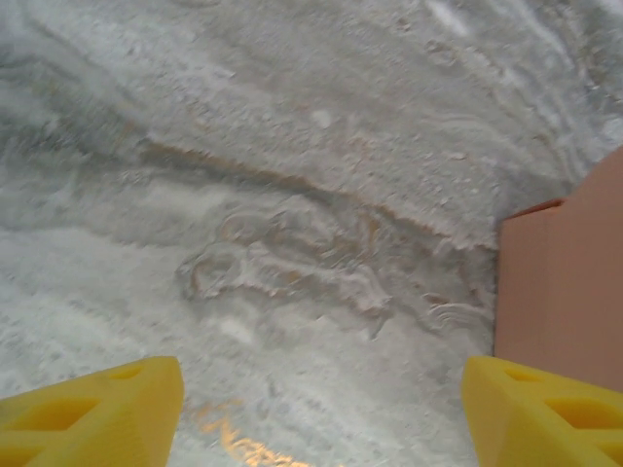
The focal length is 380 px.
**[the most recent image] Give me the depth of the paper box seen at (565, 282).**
Roughly 0.171 metres.

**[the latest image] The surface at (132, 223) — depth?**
Around 0.170 metres.

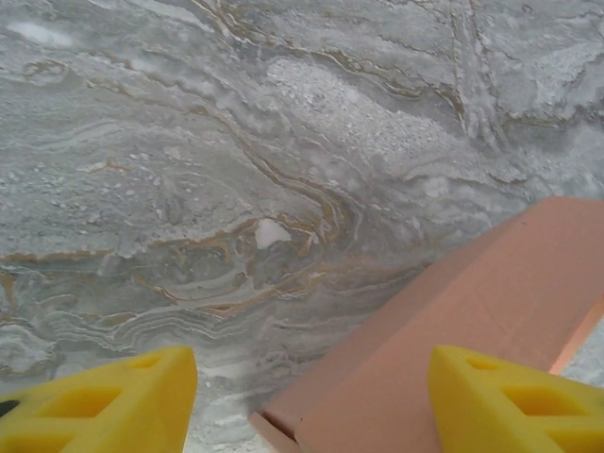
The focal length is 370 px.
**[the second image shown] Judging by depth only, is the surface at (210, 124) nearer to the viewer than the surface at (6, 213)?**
No

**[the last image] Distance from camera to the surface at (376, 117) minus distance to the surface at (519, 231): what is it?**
0.142 metres farther.

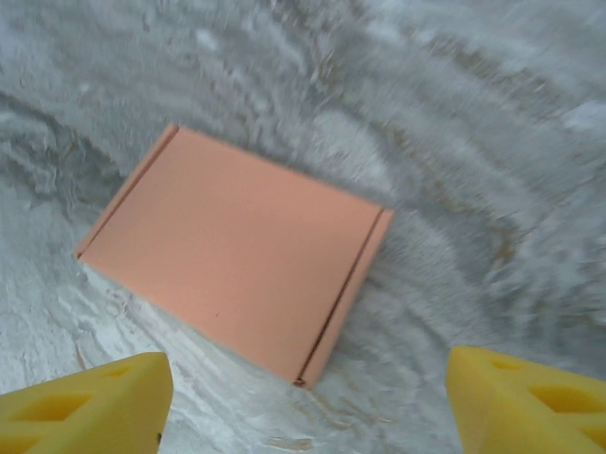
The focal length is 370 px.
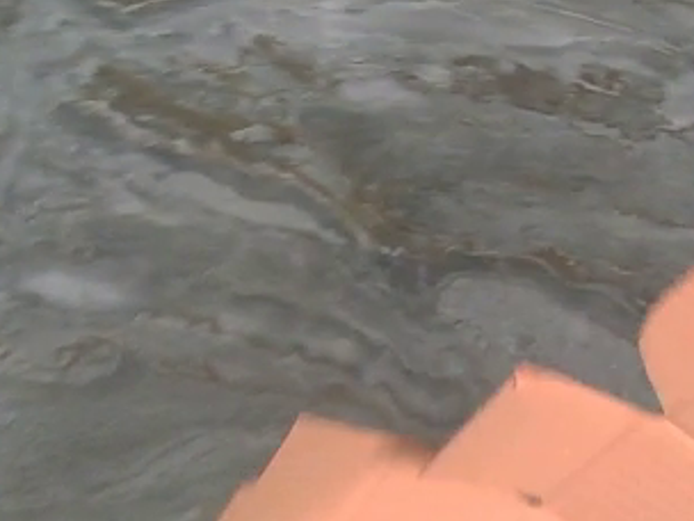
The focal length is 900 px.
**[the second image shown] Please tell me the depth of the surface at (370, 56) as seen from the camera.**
The surface at (370, 56) sits about 0.294 metres away.

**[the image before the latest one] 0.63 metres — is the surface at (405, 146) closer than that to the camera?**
Yes

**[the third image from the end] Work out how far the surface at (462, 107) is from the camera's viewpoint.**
I'd say 0.310 metres.

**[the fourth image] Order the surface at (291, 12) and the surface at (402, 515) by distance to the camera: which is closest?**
The nearer one is the surface at (402, 515).

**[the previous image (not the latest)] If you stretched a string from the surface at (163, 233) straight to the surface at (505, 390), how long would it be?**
Looks like 0.184 metres.

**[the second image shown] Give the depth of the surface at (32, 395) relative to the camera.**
It's about 0.066 metres away.

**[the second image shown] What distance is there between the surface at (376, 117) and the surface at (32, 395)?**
About 0.260 metres.

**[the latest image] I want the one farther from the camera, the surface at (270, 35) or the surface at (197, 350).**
the surface at (270, 35)

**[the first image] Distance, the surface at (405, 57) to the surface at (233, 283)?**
It's about 0.163 metres.

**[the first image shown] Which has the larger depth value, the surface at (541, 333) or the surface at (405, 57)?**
The surface at (405, 57) is further.

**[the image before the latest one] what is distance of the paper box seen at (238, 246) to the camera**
Roughly 0.200 metres from the viewpoint.

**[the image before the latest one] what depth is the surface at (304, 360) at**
Somewhere near 0.174 metres.

